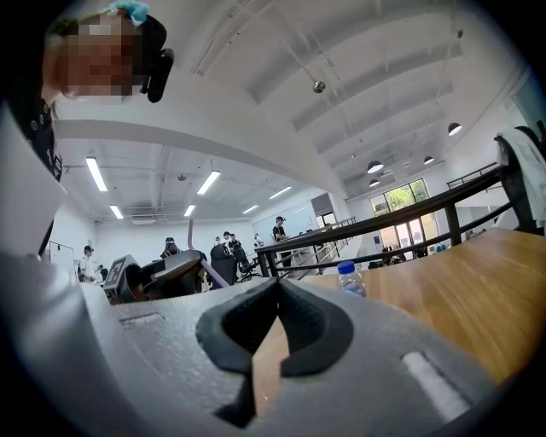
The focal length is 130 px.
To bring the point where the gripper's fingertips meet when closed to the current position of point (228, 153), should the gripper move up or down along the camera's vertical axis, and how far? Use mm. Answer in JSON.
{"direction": "up", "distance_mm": 834}

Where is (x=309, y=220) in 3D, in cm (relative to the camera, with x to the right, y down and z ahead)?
(149.7, 23.4, 549.0)

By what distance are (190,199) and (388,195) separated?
30.603 feet

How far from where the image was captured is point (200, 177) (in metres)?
3.90

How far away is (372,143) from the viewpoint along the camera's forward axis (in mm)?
4025

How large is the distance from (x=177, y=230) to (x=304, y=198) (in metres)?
6.17

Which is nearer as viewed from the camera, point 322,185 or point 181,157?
point 181,157

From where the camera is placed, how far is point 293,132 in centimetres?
309.4

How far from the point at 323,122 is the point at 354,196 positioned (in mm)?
4220

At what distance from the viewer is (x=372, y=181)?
17.632 ft

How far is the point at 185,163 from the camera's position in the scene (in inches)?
123.67

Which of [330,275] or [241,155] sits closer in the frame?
[330,275]

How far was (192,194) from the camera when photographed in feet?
15.54

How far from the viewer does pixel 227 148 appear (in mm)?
1407

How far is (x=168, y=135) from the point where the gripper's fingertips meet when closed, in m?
1.54

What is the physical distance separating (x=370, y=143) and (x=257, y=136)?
15.901ft

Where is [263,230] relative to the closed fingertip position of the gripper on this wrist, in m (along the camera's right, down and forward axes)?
(-0.554, 0.706, 6.097)

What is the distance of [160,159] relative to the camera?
2419mm

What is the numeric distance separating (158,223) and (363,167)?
10.11 m

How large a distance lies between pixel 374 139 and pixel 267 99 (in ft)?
14.21

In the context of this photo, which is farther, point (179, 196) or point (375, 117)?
point (179, 196)

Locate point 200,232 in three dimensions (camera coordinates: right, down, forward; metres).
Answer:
(-3.599, 0.837, 5.696)

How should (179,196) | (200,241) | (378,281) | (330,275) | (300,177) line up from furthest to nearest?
1. (200,241)
2. (179,196)
3. (300,177)
4. (330,275)
5. (378,281)

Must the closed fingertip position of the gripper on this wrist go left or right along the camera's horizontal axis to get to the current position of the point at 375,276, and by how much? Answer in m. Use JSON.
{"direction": "right", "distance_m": 0.490}

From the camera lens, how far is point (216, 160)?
3.51 m

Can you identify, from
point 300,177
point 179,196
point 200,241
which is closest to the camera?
point 300,177

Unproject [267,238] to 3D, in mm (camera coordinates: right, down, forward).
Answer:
(-344, 1101, 6018)
